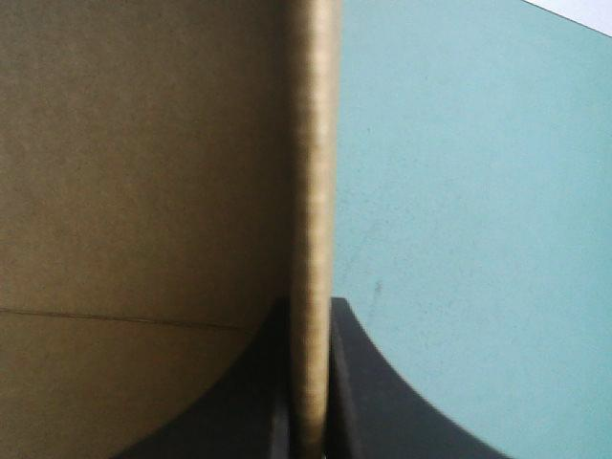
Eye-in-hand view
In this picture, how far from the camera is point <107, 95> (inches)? Approx. 6.0 inches
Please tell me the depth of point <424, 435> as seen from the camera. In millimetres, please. Approx. 65 millimetres
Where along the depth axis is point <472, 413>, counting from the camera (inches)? Approx. 15.7 inches
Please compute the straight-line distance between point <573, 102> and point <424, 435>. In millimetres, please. Approx. 545 millimetres
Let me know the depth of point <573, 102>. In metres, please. Approx. 0.514 metres
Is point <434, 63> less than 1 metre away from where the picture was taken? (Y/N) Y
